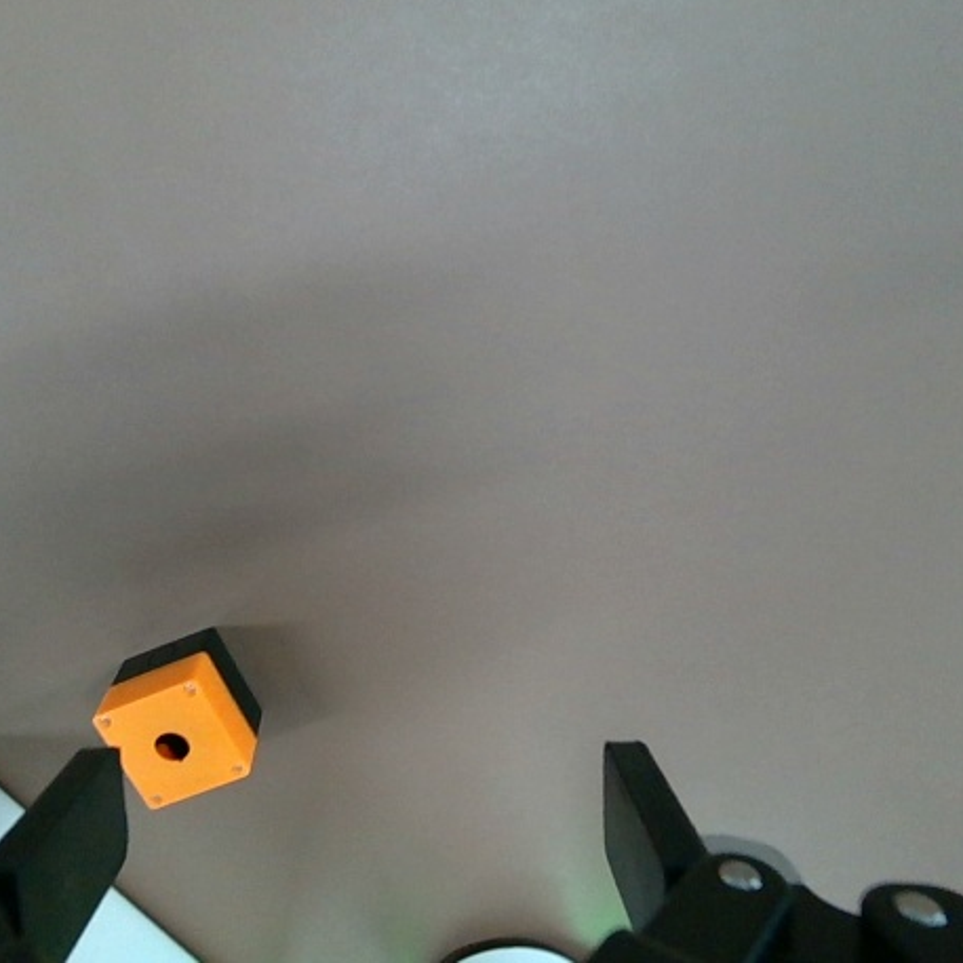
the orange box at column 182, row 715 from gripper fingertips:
376 mm.
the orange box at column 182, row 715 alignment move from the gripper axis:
131 mm to the left, 136 mm down.
